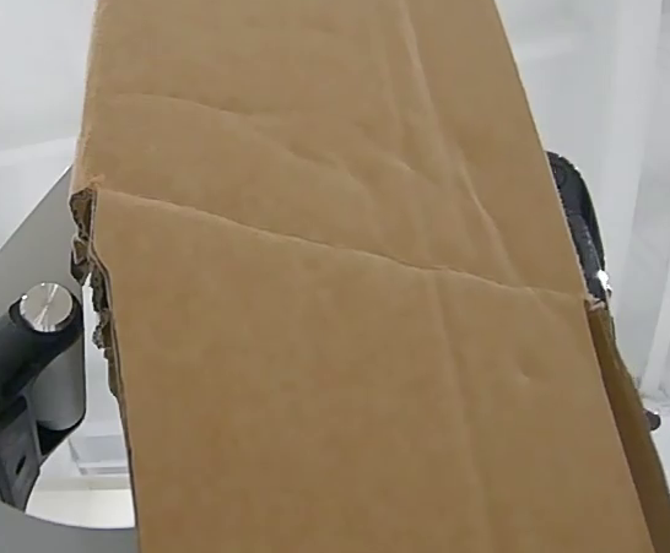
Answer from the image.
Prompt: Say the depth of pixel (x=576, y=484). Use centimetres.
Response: Relative to the camera, pixel (x=576, y=484) sits at a depth of 8.6 centimetres.

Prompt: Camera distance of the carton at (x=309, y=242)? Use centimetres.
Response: The image puts the carton at (x=309, y=242) at a depth of 7.5 centimetres.

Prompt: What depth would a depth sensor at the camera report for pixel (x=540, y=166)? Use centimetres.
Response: Pixel (x=540, y=166) lies at roughly 10.2 centimetres from the camera.

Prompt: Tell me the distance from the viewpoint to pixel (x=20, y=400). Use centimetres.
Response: The camera sees pixel (x=20, y=400) at a depth of 7.9 centimetres.

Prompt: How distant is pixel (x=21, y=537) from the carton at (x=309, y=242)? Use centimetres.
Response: Measured point to point, the carton at (x=309, y=242) and pixel (x=21, y=537) are 4.5 centimetres apart.

